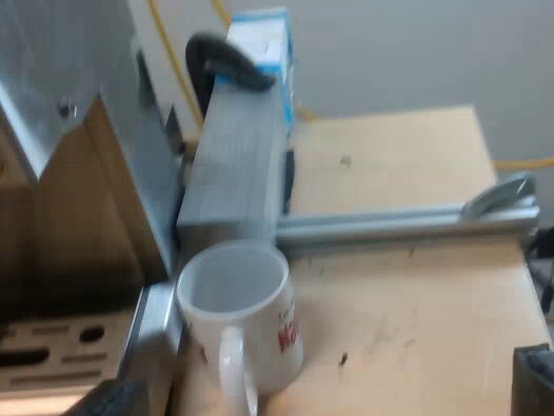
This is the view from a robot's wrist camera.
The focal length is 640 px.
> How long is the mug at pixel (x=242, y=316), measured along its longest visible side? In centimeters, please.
Around 12.1 cm
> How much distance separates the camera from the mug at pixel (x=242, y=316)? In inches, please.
Around 17.1 in
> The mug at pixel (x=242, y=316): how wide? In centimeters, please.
Around 7.3 cm
